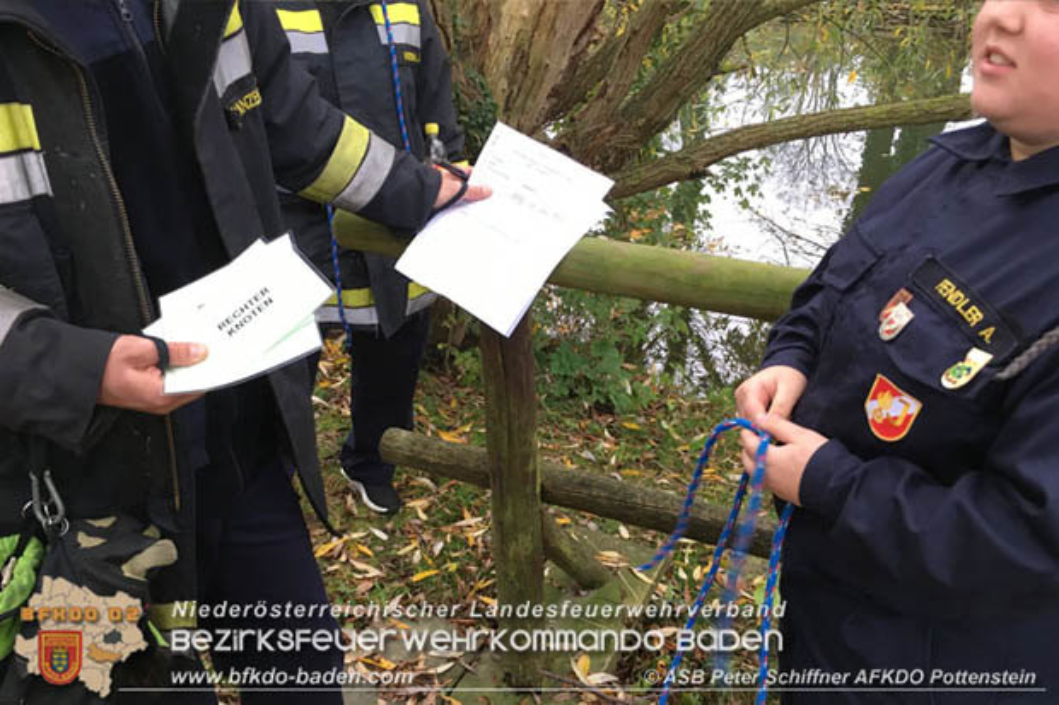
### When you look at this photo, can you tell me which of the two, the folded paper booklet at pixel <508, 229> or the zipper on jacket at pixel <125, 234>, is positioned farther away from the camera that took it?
The folded paper booklet.

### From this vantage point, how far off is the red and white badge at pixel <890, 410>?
1.13 m.

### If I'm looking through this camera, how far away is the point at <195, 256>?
1.30 m.

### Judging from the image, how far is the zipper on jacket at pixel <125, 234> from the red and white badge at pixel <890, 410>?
0.90 m.

